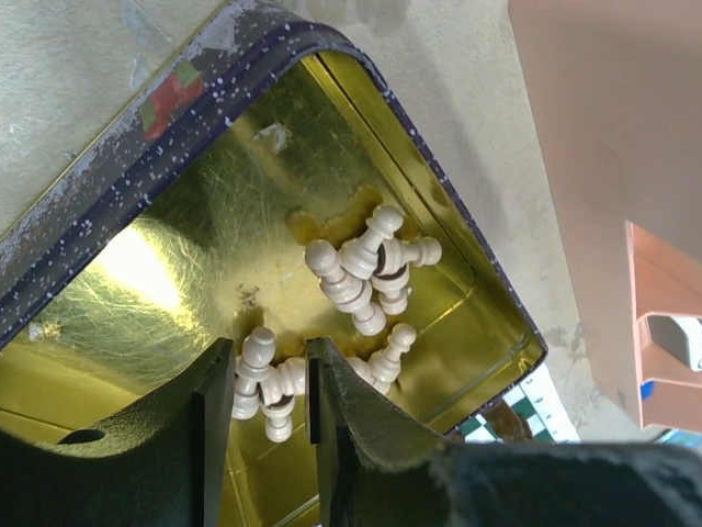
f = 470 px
Along the line the hand is pointing, how far ahead of the fingertips does the pale pawn at x=360, y=249 lie (cm)?
3.9 centimeters
How much lateral travel brings the tool tip in line with the pale pawn at x=360, y=249 (cm)?
right by 2.9 centimeters
